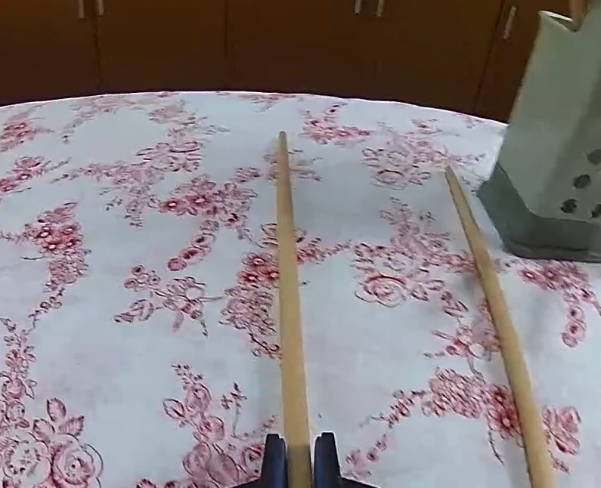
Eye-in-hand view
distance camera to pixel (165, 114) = 26.7 cm.
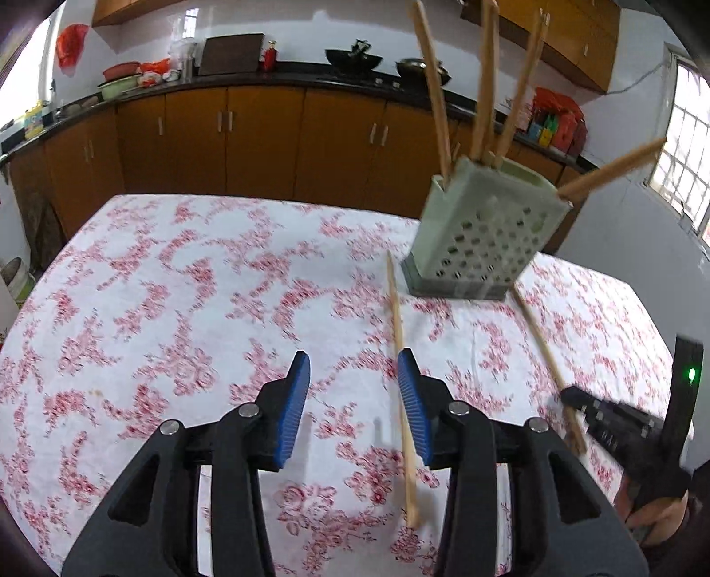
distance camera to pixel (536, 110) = 133.5 cm.
